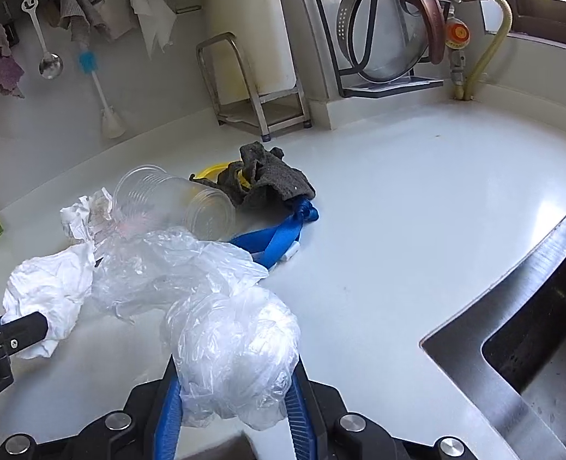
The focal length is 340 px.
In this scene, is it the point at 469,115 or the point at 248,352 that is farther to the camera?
the point at 469,115

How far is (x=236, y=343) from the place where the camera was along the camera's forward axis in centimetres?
10.2

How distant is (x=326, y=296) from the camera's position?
0.195 meters

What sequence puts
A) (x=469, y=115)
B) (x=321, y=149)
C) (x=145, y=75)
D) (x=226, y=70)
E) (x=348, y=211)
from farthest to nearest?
1. (x=145, y=75)
2. (x=226, y=70)
3. (x=469, y=115)
4. (x=321, y=149)
5. (x=348, y=211)

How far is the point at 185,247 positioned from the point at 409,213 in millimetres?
182

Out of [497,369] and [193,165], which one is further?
[193,165]

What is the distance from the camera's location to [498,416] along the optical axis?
110mm

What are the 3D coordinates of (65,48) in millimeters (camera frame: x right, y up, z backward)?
(-369, 351, -449)

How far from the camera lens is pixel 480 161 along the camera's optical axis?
12.32 inches

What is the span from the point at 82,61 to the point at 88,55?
0.050ft

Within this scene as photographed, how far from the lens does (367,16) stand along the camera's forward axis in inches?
13.32

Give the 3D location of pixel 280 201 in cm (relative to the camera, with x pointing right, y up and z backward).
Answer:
(-0.2, 2.1, -25.0)

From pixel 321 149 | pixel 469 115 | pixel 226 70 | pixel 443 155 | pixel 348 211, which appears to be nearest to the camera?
pixel 348 211

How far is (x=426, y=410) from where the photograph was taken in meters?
0.123

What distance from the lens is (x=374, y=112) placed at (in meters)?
0.484

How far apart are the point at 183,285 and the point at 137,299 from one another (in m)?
0.029

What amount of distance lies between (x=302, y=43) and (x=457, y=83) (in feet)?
0.955

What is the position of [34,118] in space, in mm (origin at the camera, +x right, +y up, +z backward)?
(-445, 232, -476)

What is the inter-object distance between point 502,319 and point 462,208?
115mm

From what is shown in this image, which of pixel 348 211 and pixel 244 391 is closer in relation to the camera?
pixel 244 391

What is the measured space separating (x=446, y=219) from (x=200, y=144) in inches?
16.56

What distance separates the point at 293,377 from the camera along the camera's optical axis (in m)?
0.097

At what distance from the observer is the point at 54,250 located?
34.1 cm
